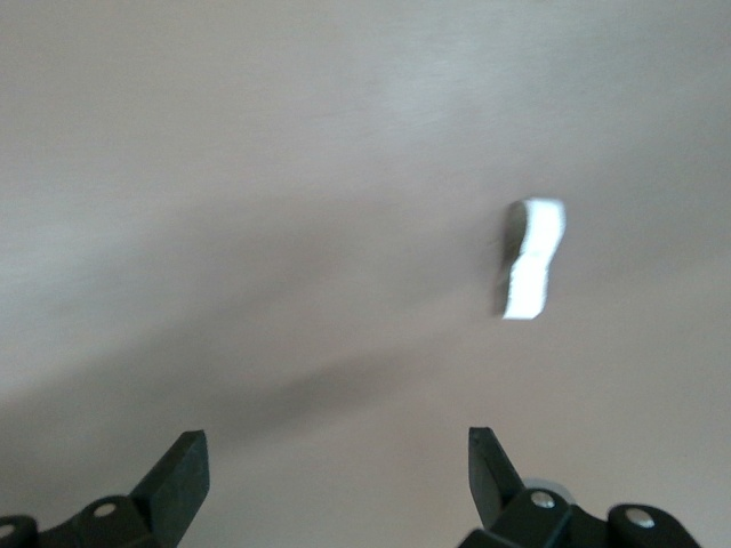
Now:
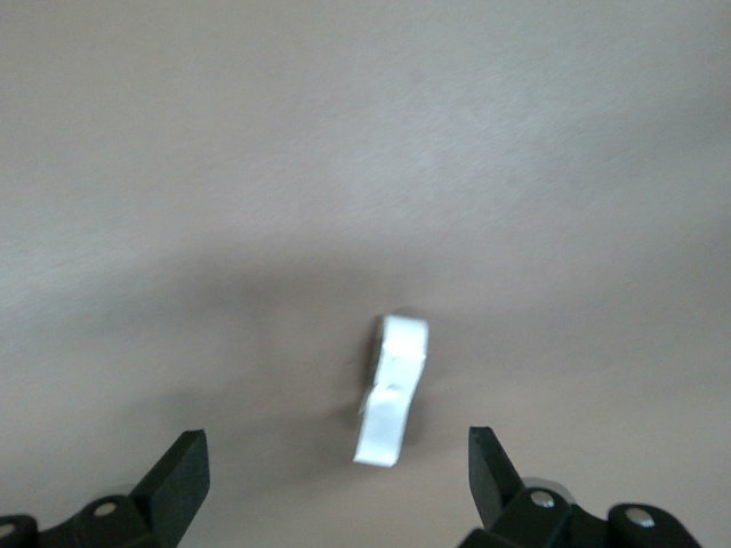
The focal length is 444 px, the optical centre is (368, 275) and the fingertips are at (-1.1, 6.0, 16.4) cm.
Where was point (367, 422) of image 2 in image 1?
[512, 287]
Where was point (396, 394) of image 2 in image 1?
[537, 259]
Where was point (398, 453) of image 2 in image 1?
[542, 306]
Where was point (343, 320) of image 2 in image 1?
[484, 208]
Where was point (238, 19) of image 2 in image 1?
out of view
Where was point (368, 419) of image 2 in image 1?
[512, 284]
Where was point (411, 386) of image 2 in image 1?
[552, 250]
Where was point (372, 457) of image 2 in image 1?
[518, 313]
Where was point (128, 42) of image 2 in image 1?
out of view
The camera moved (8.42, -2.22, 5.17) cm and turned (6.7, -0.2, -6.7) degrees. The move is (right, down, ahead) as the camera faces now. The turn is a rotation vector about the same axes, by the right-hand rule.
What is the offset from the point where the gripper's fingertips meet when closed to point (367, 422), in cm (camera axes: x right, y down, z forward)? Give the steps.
Same point in image 1: (512, 287)
Lens distortion: small
With the camera's turn undone = (512, 287) rotated by (-6.7, 0.2, 6.7) degrees = (510, 356)
Disparity in x = 510 − 367 = 143 px
Pixels from centre = 510 − 368 = 142 px
Depth = (focal length × move right − pixels from centre × move ahead) / disparity = (444 × 8.42 − 142 × 5.17) / 143 = (3738.48 − 734.14) / 143 = 3004.34 / 143 = 21.0 cm
Right of the camera = (x − centre x) × depth / focal length = (367 − 368) × 21.0 / 444 = 0.0 cm
Down from the camera = (y − centre y) × depth / focal length = (422 − 275) × 21.0 / 444 = 7.0 cm
Offset = (right, down, depth) − fingertips = (0.0, 7.0, 21.0) − (-1.1, 6.0, 16.4) = (1.1, 1.0, 4.6) cm
Would closing now pinch that exact spot? no
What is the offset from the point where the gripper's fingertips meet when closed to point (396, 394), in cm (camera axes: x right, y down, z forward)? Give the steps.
Same point in image 1: (537, 259)
Lens distortion: small
With the camera's turn undone = (537, 259) rotated by (-6.7, 0.2, 6.7) degrees = (537, 331)
Disparity in x = 537 − 396 = 141 px
Pixels from centre = 537 − 368 = 169 px
Depth = (focal length × move right − pixels from centre × move ahead) / disparity = (444 × 8.42 − 169 × 5.17) / 141 = (3738.48 − 873.73) / 141 = 2864.75 / 141 = 20.3 cm
Right of the camera = (x − centre x) × depth / focal length = (396 − 368) × 20.3 / 444 = 1.3 cm
Down from the camera = (y − centre y) × depth / focal length = (394 − 275) × 20.3 / 444 = 5.4 cm
Offset = (right, down, depth) − fingertips = (1.3, 5.4, 20.3) − (-1.1, 6.0, 16.4) = (2.4, -0.6, 3.9) cm
Would closing now pinch that exact spot? no
